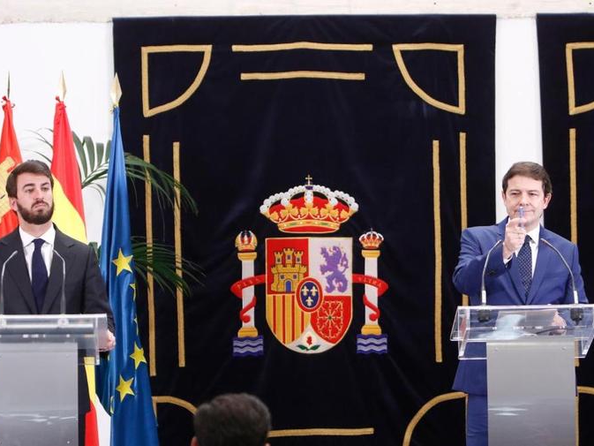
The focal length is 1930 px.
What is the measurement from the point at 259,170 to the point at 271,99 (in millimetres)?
431

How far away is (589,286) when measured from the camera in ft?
37.1

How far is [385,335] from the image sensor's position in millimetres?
11206

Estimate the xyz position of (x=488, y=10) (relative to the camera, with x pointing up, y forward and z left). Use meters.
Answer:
(1.26, 11.41, -1.13)

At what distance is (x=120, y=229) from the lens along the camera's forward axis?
32.2 ft

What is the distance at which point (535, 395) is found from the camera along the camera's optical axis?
261 inches

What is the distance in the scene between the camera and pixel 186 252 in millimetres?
11205

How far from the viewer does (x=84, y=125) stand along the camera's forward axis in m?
11.2

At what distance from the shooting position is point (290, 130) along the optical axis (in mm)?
11301

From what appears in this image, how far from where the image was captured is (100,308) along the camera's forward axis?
25.2 feet

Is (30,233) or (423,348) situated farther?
(423,348)

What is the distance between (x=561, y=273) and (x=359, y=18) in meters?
3.81

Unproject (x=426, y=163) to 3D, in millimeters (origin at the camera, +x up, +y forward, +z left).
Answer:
(347, 11308, -761)

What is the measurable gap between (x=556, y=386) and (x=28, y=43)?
5.49 metres

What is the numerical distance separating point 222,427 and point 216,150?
22.6 feet

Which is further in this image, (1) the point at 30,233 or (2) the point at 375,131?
(2) the point at 375,131

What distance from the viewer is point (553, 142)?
1132 centimetres

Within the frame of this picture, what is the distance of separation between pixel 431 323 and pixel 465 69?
1.51m

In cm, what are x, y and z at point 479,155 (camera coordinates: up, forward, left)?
(39, 1130, -107)

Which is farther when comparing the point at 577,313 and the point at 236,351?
the point at 236,351

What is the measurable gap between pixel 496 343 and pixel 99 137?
4.98 meters
